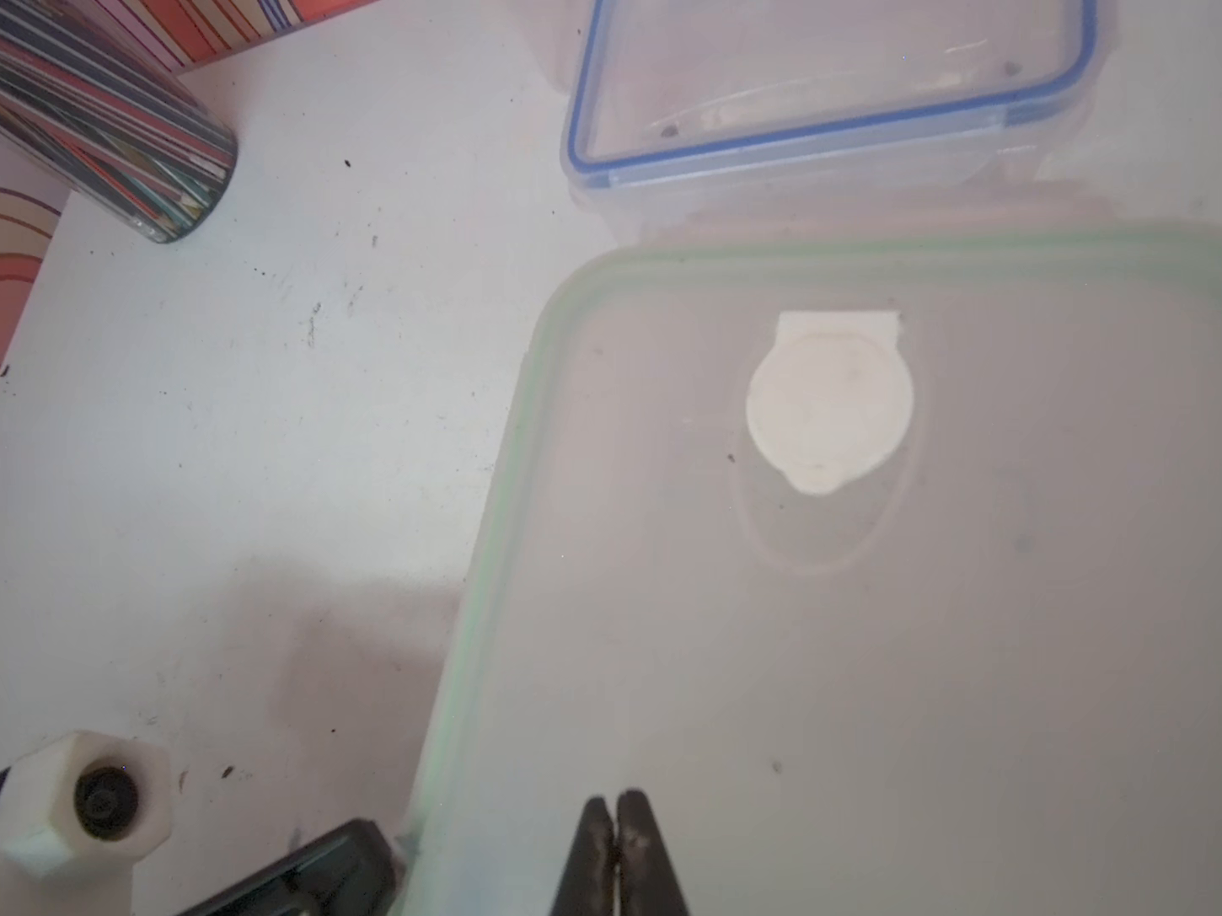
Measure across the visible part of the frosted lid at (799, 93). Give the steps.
Physical span: about 17.8 cm
Edge pixels: (574, 93), (1071, 93)
Span in the image = 1071 - 574 = 497 px
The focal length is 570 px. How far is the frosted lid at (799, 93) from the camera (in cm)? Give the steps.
Distance = focal length * physical span / span in the image = 570 * 17.8 / 497 = 20.4 cm
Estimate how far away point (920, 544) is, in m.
0.151
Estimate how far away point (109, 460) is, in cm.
32.4
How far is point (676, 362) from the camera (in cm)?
19.4
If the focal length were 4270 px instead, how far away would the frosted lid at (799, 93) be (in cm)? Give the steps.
Distance = focal length * physical span / span in the image = 4270 * 17.8 / 497 = 152.9 cm
